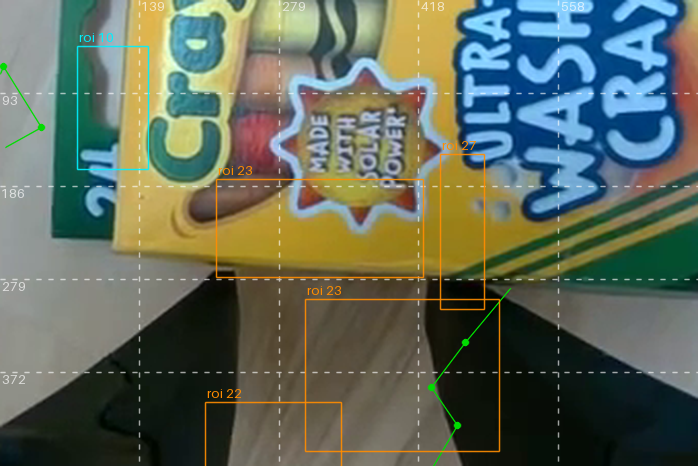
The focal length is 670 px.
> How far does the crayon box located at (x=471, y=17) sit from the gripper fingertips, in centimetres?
approx. 5.1 cm
